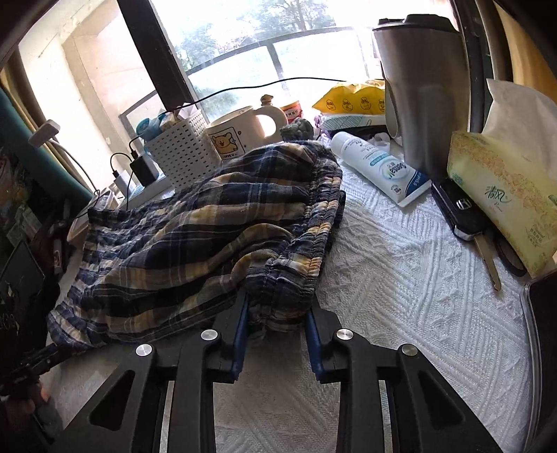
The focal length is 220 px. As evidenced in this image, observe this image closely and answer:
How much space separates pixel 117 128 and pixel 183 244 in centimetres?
220.2

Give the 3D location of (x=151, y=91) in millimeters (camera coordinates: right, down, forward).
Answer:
(-1133, -1236, 1407)

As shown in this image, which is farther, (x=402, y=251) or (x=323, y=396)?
(x=402, y=251)

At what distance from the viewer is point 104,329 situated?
0.449 feet

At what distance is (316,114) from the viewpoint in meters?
0.32

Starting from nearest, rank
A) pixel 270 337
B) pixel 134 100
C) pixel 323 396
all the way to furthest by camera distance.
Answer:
pixel 323 396 < pixel 270 337 < pixel 134 100

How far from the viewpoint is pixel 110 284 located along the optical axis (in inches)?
5.40

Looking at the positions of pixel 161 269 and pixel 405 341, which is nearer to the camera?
pixel 405 341

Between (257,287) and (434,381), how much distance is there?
0.09 m

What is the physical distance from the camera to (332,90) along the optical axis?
0.887ft

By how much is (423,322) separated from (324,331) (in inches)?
2.83

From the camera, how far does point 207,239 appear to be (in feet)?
0.43

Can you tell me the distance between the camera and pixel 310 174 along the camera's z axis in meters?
0.16

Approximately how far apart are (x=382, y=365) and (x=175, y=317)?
135 mm

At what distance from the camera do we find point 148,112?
5.026 ft

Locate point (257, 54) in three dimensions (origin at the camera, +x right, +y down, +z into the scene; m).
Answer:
(-0.160, -1.369, 1.310)

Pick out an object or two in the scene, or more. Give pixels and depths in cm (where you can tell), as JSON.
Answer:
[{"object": "bear mug", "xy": [236, 134], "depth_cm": 32.1}, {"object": "bunched elastic waistband", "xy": [313, 223], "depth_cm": 12.8}, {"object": "tissue pack", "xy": [509, 195]}, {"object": "pants", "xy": [194, 223], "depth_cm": 13.2}, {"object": "white perforated basket", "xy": [180, 149], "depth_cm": 31.5}, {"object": "steel tumbler", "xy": [421, 86], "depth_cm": 11.7}]

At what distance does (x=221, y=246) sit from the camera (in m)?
0.13
